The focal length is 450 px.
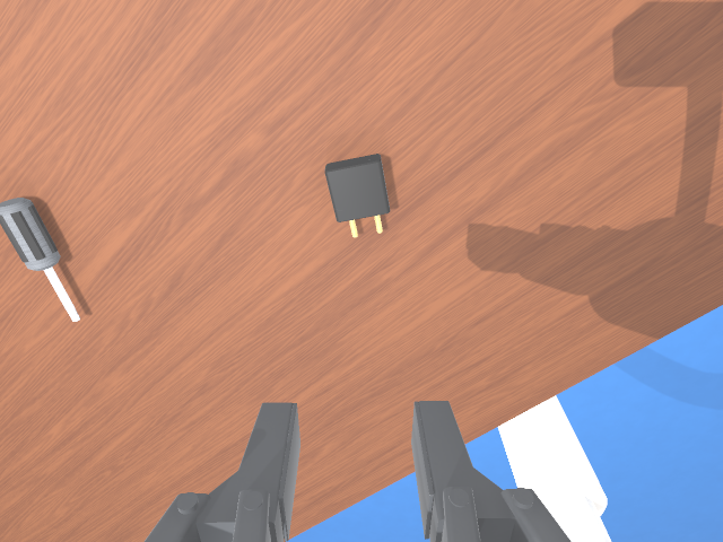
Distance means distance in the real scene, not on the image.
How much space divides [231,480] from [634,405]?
179.0 cm

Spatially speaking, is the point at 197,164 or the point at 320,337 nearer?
the point at 197,164

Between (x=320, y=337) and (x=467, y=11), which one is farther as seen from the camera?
(x=320, y=337)

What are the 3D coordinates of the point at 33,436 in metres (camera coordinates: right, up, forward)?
(-0.342, -0.172, 0.472)

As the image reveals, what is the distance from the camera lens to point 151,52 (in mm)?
287

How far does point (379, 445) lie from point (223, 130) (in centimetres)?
35.0

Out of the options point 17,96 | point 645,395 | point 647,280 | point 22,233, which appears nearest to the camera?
point 17,96

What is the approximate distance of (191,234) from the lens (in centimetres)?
35.3

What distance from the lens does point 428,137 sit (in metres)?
0.316

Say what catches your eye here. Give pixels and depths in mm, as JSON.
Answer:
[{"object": "charger", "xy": [358, 190], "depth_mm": 316}, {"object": "screwdriver", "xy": [34, 244], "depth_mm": 332}]

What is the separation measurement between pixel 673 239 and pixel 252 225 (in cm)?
33.2

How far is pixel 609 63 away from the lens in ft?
0.959

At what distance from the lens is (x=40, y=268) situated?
341mm

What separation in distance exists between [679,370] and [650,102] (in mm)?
1508

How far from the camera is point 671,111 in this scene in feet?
1.010

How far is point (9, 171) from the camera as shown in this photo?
1.069 ft

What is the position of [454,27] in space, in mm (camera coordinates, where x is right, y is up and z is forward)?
(58, 151, 281)

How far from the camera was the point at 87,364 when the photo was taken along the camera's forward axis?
42.1 cm
